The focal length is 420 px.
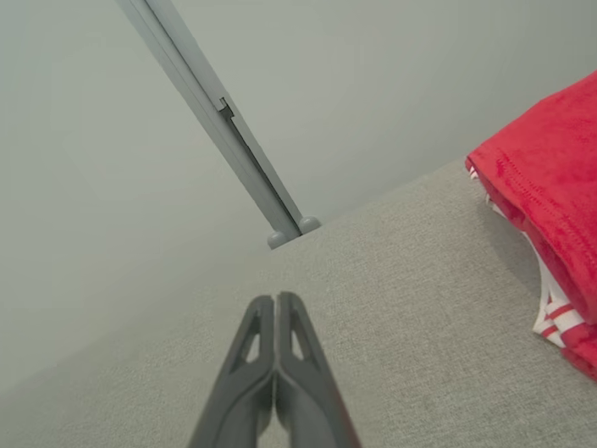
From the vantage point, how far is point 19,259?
86.3cm

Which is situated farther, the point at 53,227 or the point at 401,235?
the point at 53,227

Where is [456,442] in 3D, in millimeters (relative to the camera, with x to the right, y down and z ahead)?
(78, 109, 203)

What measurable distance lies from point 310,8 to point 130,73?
30.8cm

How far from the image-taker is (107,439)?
33.5 cm

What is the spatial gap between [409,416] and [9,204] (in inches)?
34.65

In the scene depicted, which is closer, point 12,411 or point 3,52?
point 12,411

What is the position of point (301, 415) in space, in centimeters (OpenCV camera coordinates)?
(0.0, 3.3, 6.9)

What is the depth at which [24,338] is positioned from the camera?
3.168 feet

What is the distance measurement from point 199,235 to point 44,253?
34.6 centimetres

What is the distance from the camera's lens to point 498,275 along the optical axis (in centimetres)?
27.9

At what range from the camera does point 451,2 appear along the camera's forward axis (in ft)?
2.146

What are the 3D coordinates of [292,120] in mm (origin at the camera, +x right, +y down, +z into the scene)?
(-13, -176, 732)

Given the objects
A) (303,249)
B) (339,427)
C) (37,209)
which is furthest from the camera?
(37,209)

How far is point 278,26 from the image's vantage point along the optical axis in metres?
0.666

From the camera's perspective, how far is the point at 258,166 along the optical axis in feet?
2.604

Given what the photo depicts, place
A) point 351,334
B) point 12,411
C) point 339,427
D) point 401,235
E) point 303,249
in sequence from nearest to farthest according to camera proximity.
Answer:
1. point 339,427
2. point 351,334
3. point 401,235
4. point 303,249
5. point 12,411

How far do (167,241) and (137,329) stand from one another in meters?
0.364

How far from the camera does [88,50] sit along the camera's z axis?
684mm

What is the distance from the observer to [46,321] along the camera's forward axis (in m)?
0.943

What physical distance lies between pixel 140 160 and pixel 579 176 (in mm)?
704

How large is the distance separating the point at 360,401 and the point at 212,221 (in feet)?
2.063

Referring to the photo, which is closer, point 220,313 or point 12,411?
point 220,313
